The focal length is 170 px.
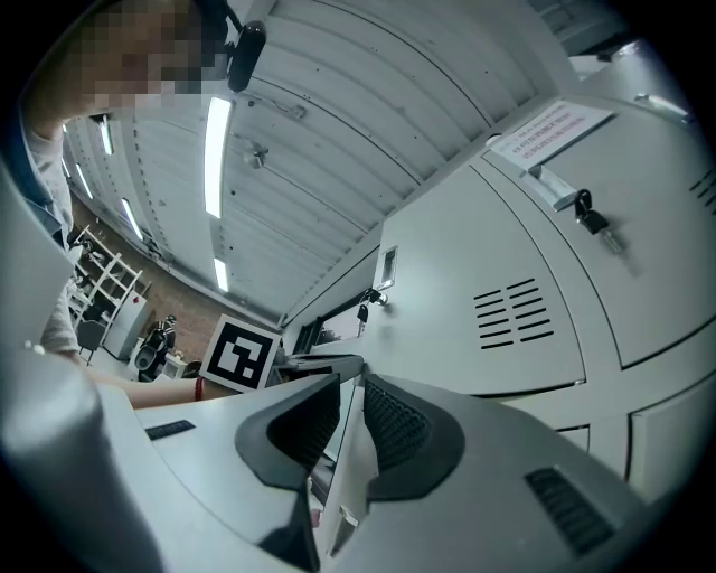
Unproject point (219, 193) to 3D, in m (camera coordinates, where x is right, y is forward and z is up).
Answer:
(-1.248, 1.198, 0.930)

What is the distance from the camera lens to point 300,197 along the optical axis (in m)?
1.542

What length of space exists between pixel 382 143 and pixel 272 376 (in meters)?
1.528

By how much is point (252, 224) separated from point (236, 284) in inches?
86.71

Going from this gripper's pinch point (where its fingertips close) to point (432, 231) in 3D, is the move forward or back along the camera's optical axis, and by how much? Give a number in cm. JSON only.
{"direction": "forward", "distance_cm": 17.8}

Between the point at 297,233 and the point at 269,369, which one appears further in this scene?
the point at 297,233

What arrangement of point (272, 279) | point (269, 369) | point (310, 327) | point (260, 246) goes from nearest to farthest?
point (269, 369) → point (260, 246) → point (272, 279) → point (310, 327)

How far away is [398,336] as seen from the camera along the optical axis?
24.5 cm

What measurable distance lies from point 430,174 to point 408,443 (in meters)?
1.603

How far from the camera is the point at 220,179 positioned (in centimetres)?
108.7

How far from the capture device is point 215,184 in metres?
1.115

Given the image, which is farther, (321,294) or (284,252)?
(321,294)

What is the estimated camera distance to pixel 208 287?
10.778 ft

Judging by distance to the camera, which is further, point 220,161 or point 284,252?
point 284,252

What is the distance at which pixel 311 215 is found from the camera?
1704 millimetres

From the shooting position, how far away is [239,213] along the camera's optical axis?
1.794 m

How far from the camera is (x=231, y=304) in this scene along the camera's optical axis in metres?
3.616

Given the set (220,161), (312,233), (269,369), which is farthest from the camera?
(312,233)

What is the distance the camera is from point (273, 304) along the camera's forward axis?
386.5 cm

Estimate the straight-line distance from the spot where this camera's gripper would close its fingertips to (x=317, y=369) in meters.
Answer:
0.094

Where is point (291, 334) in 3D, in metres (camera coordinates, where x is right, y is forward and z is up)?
(-1.400, 3.635, -0.943)

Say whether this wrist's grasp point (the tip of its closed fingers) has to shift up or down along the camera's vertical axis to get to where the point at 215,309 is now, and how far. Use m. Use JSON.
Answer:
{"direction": "down", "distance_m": 0.376}

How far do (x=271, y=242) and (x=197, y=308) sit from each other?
10.398 feet

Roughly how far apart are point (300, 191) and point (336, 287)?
1.240 meters

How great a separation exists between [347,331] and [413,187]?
171.4 centimetres

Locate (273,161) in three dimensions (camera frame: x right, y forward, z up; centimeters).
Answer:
(-74.3, 125.4, 121.7)

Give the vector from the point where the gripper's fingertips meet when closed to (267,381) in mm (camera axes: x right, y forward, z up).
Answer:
(-76, 36, -33)
